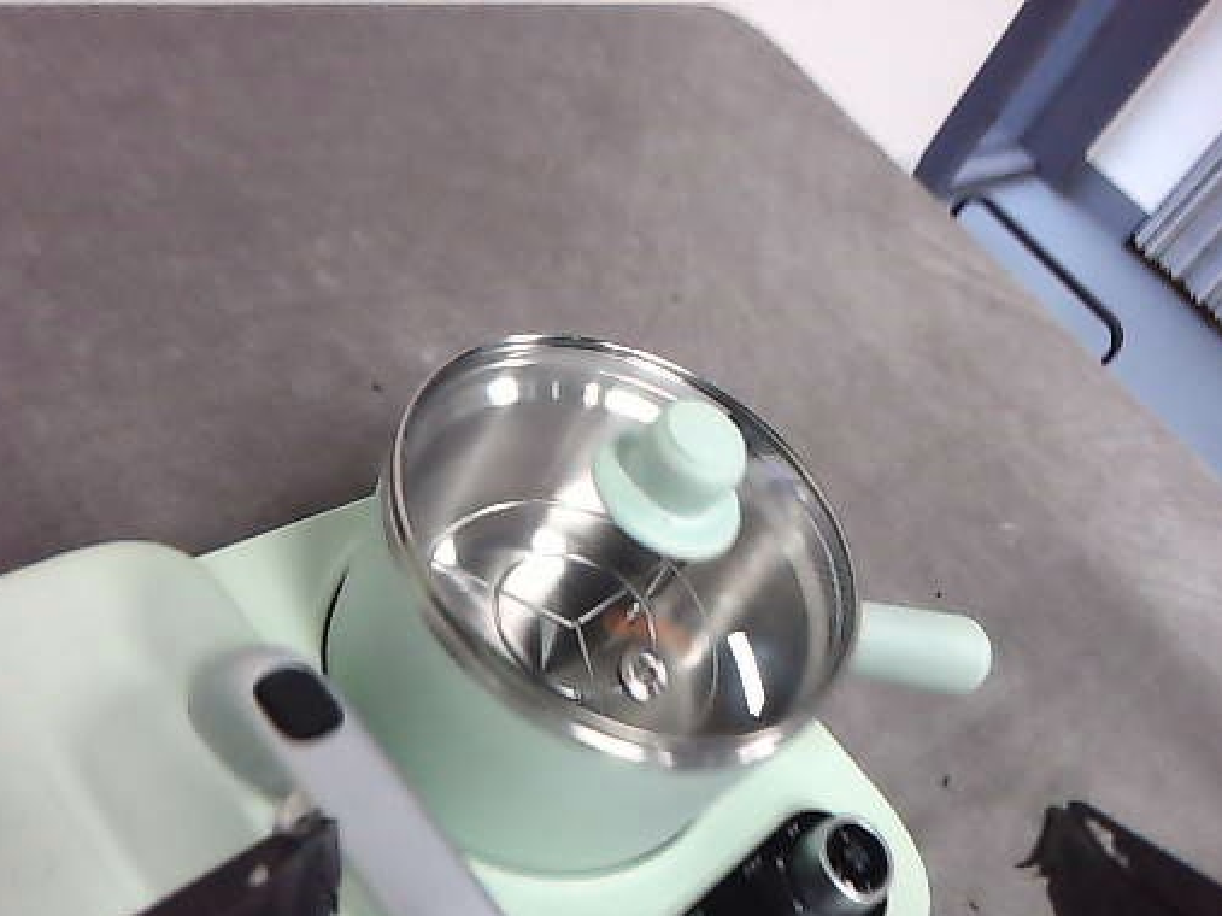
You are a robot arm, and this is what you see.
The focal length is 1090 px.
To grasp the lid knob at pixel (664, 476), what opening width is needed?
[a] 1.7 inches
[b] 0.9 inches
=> a
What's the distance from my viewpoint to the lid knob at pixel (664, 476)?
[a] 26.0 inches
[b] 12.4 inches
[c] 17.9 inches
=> b
